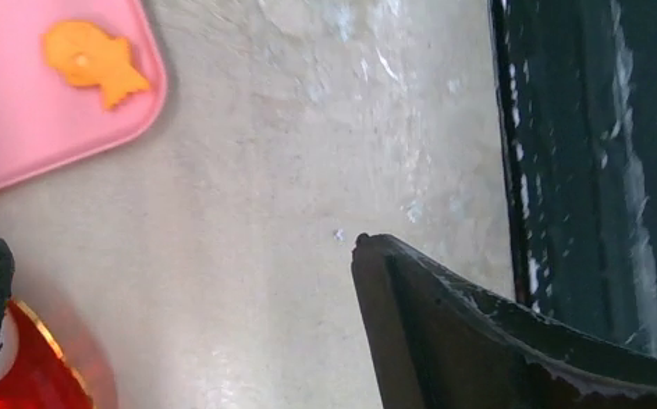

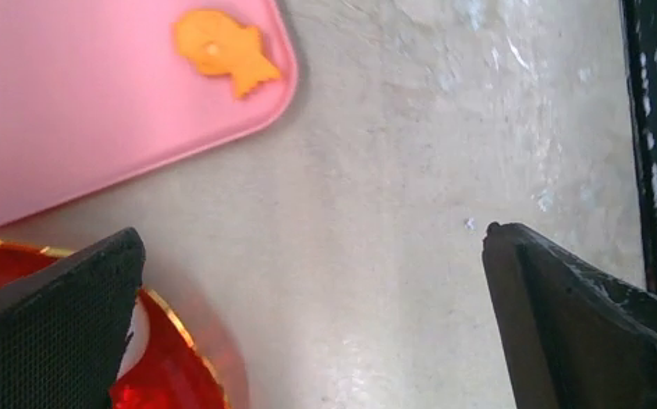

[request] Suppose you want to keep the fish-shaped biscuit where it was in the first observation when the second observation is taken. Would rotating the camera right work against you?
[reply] no
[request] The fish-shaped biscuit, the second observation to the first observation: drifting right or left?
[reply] left
